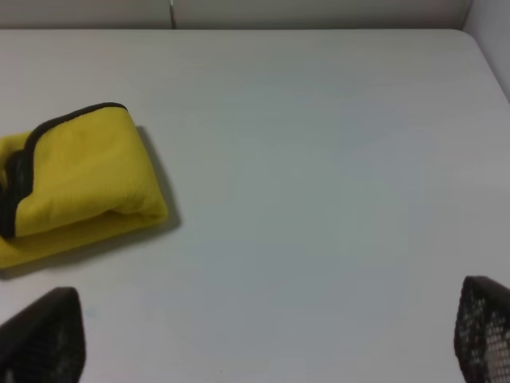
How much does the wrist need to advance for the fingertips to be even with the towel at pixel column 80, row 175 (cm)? 31.0 centimeters.
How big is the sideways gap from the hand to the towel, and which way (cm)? From here, 14.9 centimeters left.
